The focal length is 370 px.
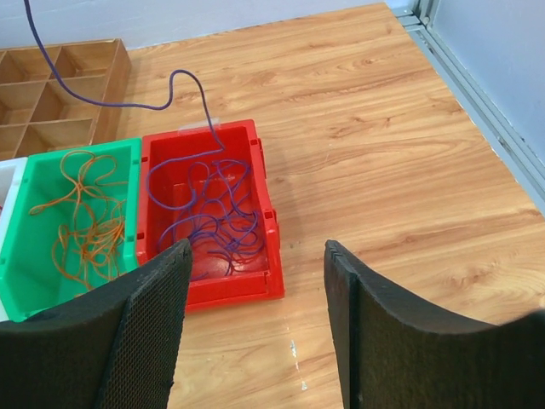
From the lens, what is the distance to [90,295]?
8.9 centimetres

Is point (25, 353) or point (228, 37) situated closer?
point (25, 353)

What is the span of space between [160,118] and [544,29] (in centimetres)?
49.6

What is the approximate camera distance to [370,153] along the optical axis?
452 mm

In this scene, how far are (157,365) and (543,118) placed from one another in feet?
1.764

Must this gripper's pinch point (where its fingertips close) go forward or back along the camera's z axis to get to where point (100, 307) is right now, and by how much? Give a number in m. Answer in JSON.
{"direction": "back", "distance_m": 0.070}

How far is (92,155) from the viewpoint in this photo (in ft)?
1.226

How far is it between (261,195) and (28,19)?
477 mm

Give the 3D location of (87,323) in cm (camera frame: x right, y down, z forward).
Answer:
(-3.4, 2.2, 6.7)

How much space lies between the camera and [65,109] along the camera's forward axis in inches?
20.81

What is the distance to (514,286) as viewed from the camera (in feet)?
1.142

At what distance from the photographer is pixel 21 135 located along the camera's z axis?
443mm

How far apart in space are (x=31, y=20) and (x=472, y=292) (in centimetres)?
67.7

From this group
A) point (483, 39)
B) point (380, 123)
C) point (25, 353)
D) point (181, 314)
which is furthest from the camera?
point (483, 39)

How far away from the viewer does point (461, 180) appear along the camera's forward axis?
0.420 meters

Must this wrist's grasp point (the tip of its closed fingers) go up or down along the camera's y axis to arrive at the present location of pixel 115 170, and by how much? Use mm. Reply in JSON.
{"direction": "up", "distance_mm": 55}

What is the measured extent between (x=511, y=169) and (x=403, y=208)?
0.154 metres

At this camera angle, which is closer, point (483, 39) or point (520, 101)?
point (520, 101)

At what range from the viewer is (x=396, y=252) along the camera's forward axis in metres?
0.377

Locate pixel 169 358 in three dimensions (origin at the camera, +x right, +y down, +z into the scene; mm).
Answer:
(-32, 48, 114)

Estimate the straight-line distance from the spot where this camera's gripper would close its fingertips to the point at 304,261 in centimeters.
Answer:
23.8

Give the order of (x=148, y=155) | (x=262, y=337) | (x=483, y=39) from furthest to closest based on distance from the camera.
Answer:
(x=483, y=39) → (x=148, y=155) → (x=262, y=337)

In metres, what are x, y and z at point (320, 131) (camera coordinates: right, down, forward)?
(0.063, -0.095, 0.477)

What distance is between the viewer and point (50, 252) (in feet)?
1.215

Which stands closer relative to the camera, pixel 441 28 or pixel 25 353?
pixel 25 353

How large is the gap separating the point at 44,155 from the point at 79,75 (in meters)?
0.253

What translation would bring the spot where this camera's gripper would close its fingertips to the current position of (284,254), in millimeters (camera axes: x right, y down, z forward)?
(19, 34, 237)
